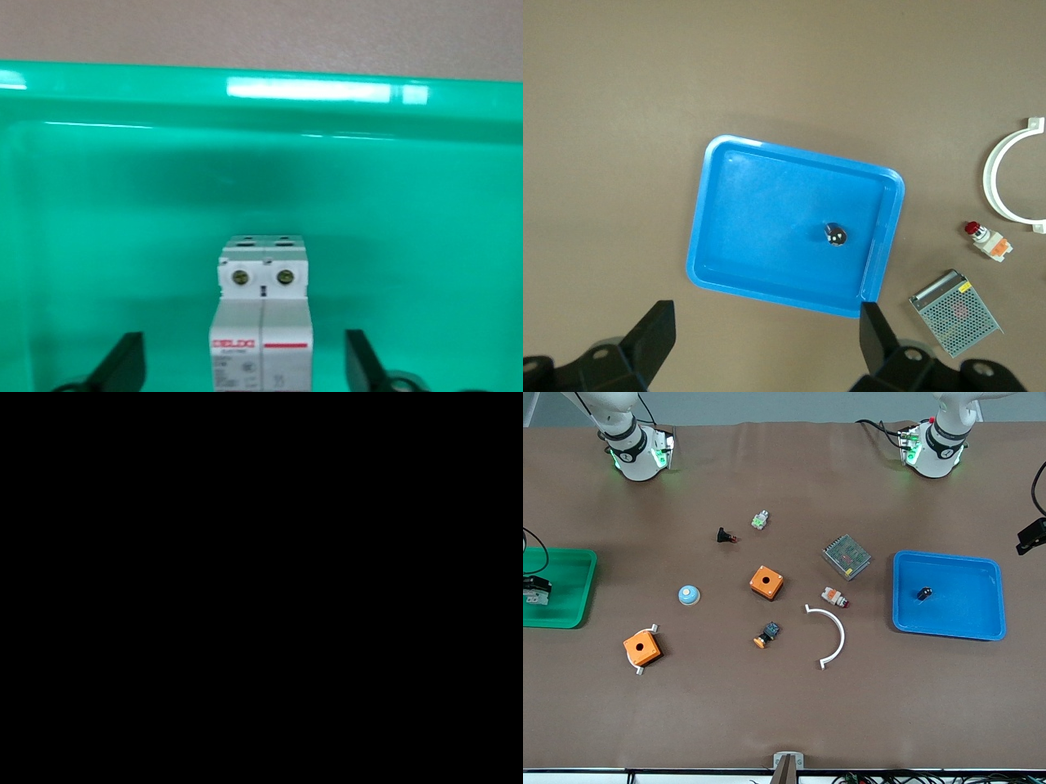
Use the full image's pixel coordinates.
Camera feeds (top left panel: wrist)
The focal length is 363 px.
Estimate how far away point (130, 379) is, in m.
0.134
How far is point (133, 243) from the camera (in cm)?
18.8
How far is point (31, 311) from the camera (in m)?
0.199
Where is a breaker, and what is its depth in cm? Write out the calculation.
Pixel: (262, 346)
Endpoints: (210, 332), (312, 332)
Apparent size = 312 - 210 = 102 px
True size ≈ 3.6 cm
Distance = focal length * true size / apparent size = 363 * 3.6 / 102 = 12.8 cm
